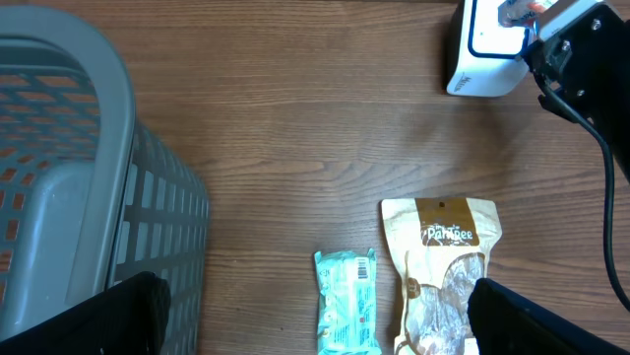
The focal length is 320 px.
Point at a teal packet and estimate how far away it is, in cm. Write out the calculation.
Position in the image: (346, 269)
Edge pixels: (319, 304), (375, 301)
Apparent size = sqrt((375 - 319)**2 + (304 - 301)**2) = 56 px
Real size ~ 6.8 cm
Depth = focal length * real size / apparent size = 320 * 6.8 / 56 = 38.9 cm
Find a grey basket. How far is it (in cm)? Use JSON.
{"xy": [103, 198], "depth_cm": 15.2}
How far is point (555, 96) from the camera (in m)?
0.274
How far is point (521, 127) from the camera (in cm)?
44.5
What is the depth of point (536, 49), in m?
0.266
